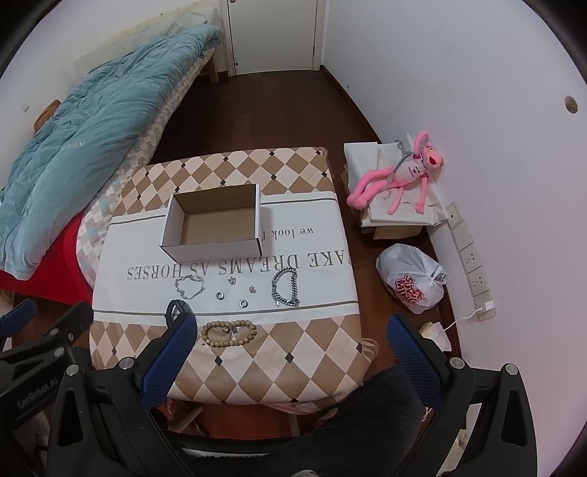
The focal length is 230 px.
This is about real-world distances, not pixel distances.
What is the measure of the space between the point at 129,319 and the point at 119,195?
0.371m

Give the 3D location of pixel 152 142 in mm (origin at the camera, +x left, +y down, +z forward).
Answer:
(506, -385, 638)

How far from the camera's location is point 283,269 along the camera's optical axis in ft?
1.342

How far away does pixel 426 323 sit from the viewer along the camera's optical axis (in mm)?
731

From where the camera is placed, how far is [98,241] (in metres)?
0.423

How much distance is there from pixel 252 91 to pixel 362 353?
197.9 cm

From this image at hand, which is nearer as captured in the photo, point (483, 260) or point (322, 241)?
point (322, 241)

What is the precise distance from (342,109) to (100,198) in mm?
1624

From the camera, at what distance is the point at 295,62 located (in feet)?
5.602

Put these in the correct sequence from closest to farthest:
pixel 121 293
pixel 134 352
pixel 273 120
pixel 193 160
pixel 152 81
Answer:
pixel 134 352 → pixel 121 293 → pixel 193 160 → pixel 152 81 → pixel 273 120

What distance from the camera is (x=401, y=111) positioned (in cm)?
86.0

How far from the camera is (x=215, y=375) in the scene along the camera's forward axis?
32.4 cm

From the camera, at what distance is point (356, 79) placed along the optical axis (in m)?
1.201

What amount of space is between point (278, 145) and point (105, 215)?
102.4 cm

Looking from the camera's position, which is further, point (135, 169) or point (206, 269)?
point (135, 169)

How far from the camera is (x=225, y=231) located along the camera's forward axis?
0.441m

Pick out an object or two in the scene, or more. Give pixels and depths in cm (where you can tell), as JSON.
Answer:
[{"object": "black band", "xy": [174, 306]}, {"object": "thin silver chain", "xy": [188, 287]}, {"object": "chunky silver bracelet", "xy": [285, 287]}, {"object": "pink plush", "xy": [403, 173], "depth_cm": 77.8}, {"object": "white plastic bag", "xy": [411, 279], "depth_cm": 69.6}, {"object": "wooden bead bracelet", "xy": [229, 333]}]

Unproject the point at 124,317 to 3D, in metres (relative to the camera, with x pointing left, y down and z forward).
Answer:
(0.343, 0.139, 0.355)
